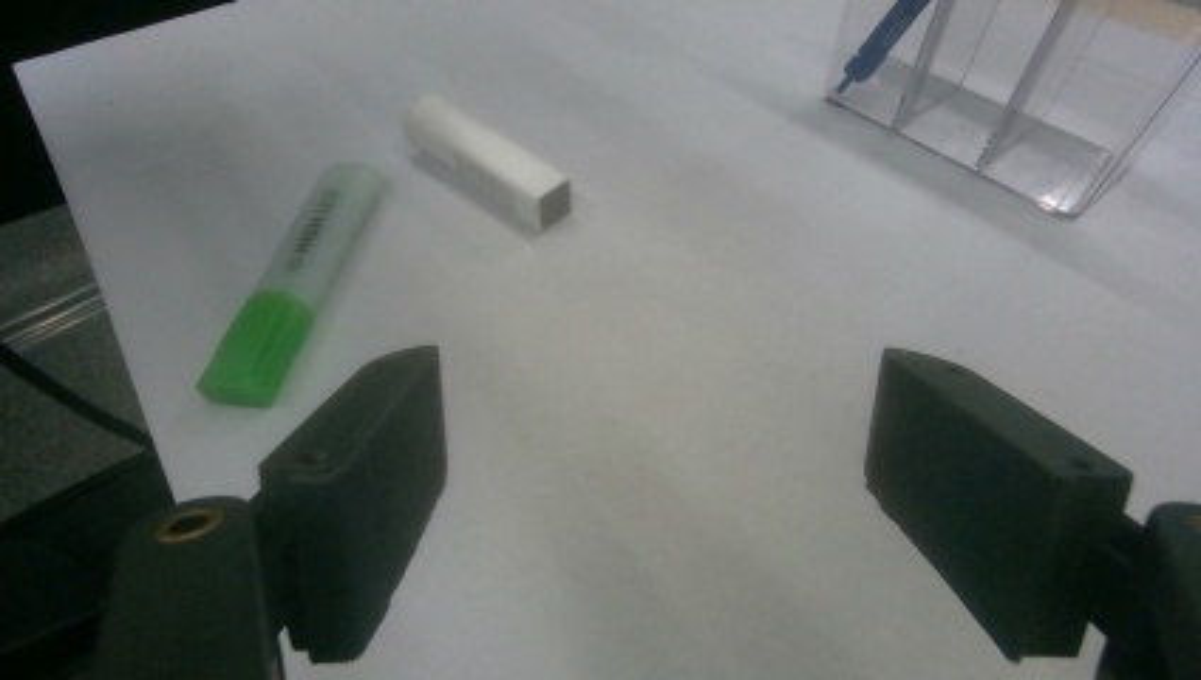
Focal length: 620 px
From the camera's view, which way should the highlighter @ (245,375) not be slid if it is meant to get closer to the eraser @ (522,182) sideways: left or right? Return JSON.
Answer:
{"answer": "left"}
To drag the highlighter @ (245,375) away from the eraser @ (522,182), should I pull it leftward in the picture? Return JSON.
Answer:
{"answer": "yes"}
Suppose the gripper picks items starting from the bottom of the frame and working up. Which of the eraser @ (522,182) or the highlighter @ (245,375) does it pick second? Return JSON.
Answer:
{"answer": "the eraser"}
